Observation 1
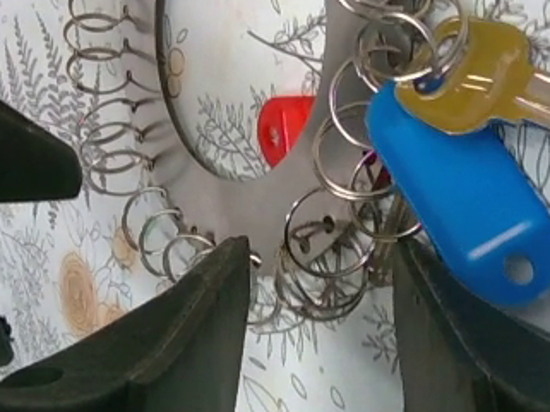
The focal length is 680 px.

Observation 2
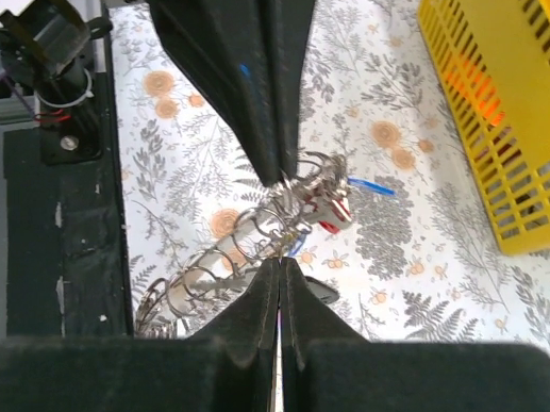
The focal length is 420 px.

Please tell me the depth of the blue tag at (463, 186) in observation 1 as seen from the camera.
0.125 m
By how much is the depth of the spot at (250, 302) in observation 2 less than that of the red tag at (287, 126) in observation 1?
0.075 m
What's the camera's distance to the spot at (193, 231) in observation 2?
0.481 m
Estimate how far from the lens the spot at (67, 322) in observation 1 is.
0.321 m
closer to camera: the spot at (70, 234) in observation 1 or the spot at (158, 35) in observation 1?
the spot at (158, 35) in observation 1
